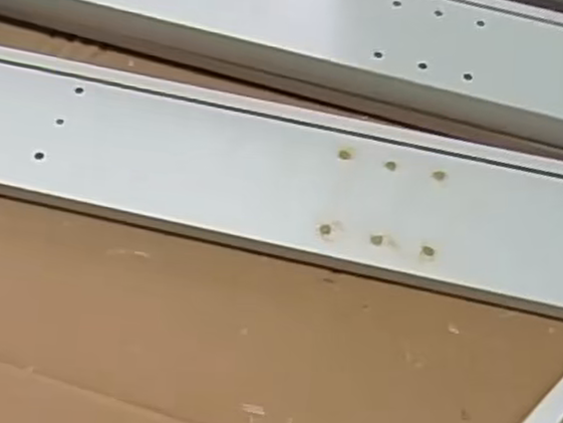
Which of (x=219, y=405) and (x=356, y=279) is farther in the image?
(x=356, y=279)

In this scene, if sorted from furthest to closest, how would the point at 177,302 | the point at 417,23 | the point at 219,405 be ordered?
the point at 417,23, the point at 177,302, the point at 219,405

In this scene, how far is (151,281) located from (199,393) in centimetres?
7.7

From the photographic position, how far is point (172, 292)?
1.415 feet

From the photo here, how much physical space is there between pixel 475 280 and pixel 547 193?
9.6 cm

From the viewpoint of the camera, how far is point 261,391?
39.3 cm

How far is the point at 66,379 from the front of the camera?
398 mm

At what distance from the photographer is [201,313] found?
0.424 meters

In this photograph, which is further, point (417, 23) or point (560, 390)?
point (417, 23)

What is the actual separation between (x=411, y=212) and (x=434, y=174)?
0.123ft

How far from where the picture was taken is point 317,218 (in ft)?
1.499

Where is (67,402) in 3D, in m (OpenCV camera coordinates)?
(-0.113, 0.101, 0.389)

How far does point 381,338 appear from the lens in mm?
416

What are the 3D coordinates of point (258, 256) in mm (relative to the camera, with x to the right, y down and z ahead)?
(-14, 28, 445)

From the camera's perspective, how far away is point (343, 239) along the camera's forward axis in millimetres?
447

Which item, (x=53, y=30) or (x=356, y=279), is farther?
(x=53, y=30)

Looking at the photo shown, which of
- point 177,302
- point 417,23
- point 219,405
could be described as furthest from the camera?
point 417,23

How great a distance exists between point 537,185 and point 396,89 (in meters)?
0.116

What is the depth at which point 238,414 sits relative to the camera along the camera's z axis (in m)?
0.386

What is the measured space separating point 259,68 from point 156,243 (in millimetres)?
165

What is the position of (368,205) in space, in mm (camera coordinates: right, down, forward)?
(55, -4, 464)

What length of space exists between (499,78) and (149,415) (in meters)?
0.328

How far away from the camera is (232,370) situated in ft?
1.321
